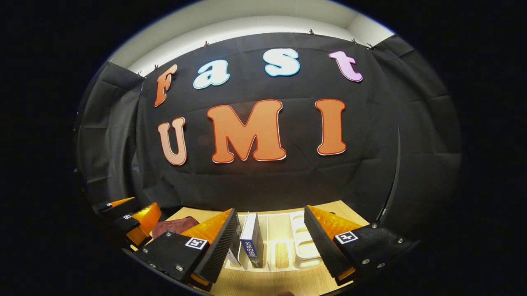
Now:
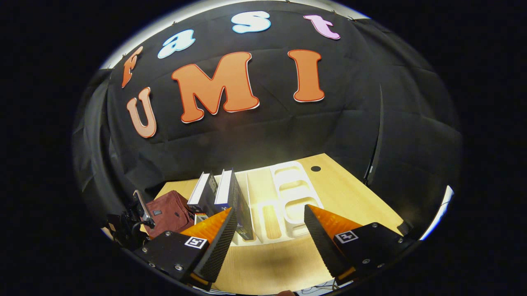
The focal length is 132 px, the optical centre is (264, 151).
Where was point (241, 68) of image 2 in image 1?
[272, 118]
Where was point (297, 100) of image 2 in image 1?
[320, 153]
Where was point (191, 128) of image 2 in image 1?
[220, 168]
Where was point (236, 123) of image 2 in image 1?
[262, 170]
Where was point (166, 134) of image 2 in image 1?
[194, 167]
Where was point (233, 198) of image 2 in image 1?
[253, 239]
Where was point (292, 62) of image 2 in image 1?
[318, 114]
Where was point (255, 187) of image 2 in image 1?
[273, 228]
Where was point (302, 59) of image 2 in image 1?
[327, 110]
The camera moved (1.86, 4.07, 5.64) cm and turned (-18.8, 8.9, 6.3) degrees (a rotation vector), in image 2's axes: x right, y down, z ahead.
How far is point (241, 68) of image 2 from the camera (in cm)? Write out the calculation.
Same point in image 1: (272, 118)
Lens distortion: too large to triangulate
Estimated depth ≈ 39.9 cm
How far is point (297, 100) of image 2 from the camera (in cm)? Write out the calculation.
Same point in image 1: (320, 153)
Lens distortion: too large to triangulate
Estimated depth ≈ 51.6 cm
